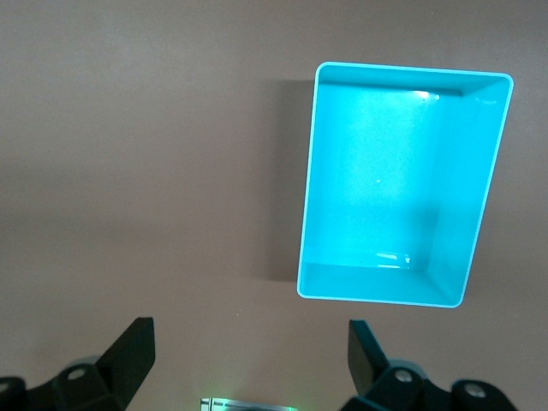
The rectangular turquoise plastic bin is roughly 24.9cm across.
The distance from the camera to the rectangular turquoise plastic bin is 51.4cm.
